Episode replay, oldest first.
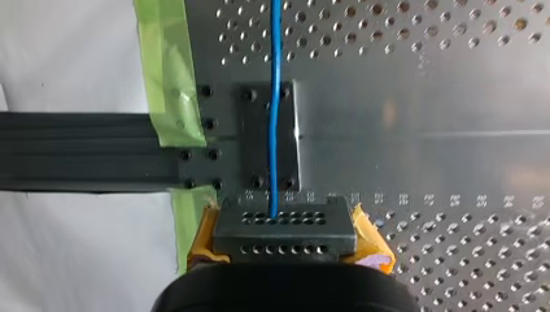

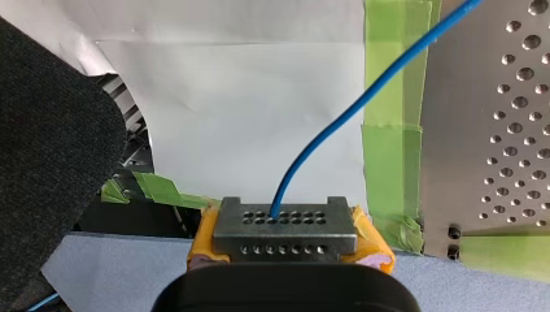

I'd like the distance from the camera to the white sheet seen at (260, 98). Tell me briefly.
Roughly 32.9 cm.

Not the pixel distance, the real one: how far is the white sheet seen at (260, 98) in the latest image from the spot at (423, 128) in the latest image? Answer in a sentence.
I'd say 13.2 cm.

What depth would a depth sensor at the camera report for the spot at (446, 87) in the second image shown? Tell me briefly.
Roughly 25.6 cm.

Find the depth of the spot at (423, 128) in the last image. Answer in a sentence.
The spot at (423, 128) in the last image sits about 28.4 cm away.

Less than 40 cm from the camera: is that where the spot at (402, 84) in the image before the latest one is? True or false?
True

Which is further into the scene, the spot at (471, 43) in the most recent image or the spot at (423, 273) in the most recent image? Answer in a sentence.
The spot at (423, 273) in the most recent image is further.

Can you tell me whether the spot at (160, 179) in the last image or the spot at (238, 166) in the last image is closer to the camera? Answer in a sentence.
The closer one is the spot at (238, 166) in the last image.

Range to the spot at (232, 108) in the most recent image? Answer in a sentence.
That's 35.4 cm.

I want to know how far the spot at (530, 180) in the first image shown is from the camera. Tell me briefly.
30.4 cm, roughly.

